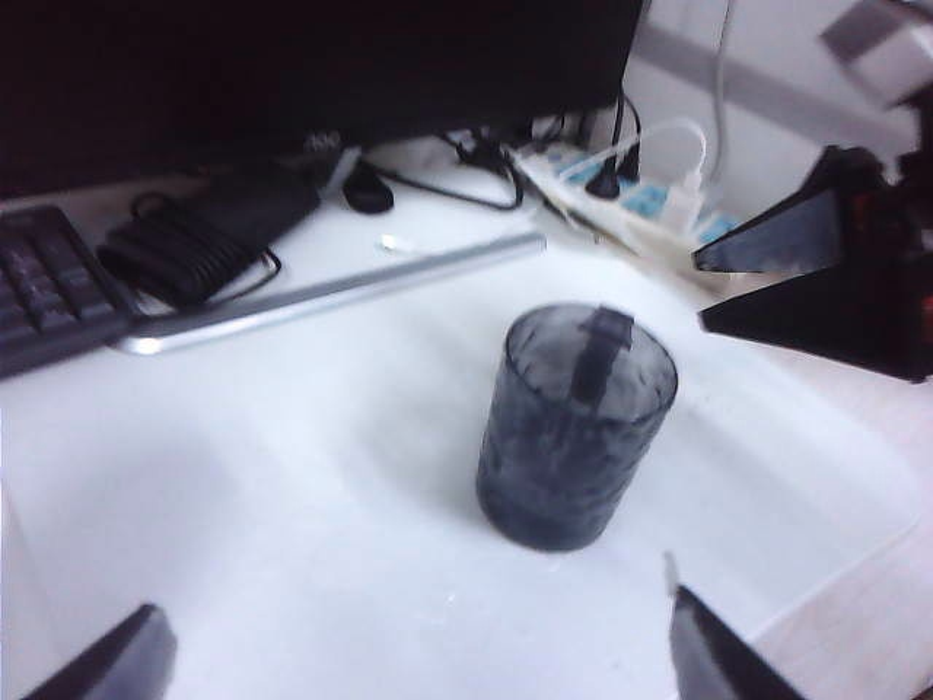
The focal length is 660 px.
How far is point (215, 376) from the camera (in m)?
0.370
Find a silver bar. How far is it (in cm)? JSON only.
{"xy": [153, 336], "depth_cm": 37.5}
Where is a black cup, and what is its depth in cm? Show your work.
Position in the image: (585, 382)
Opposite edges: (548, 549), (604, 307)
Size in the image = sqrt((604 - 548)^2 + (549 - 307)^2) = 248 px
True size ≈ 11.6 cm
Distance from the camera = focal length * true size / size in the image = 660 * 11.6 / 248 = 30.9 cm
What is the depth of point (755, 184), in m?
0.677
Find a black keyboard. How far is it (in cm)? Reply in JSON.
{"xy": [63, 309], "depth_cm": 35.3}
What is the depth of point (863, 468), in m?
0.398
